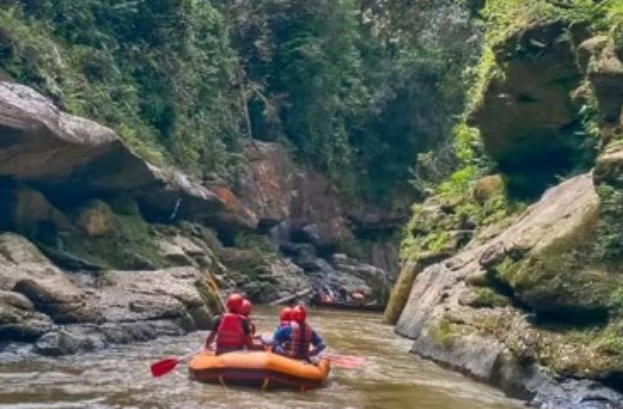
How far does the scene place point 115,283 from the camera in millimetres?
14589

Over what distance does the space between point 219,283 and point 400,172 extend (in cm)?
1558

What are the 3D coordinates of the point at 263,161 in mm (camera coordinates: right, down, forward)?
(-1496, -1355, 29066)

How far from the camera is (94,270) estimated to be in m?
15.3

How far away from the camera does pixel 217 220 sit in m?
24.2

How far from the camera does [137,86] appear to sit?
71.6ft

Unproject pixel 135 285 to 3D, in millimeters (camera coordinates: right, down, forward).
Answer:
(-2816, 1298, 14741)

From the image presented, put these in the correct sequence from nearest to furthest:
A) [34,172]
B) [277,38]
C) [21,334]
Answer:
[21,334] < [34,172] < [277,38]

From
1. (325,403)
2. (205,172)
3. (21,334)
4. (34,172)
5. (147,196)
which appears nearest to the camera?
(325,403)

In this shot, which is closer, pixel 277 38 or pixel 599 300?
pixel 599 300

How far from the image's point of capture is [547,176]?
14.8 metres

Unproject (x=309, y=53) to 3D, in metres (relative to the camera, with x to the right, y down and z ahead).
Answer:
(-0.07, -4.90, 30.53)

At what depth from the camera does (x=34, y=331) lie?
11.5 meters

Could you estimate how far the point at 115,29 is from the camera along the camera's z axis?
73.6ft

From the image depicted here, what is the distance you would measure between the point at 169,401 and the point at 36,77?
386 inches

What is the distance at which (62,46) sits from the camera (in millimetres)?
19956

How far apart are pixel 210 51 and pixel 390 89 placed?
1053 centimetres

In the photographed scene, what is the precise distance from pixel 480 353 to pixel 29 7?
13398 millimetres

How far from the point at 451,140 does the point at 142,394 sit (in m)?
25.2

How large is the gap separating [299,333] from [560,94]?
5.32 m

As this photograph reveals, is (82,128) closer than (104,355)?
No

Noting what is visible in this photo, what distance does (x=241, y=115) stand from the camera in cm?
2979

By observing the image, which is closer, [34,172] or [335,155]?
[34,172]
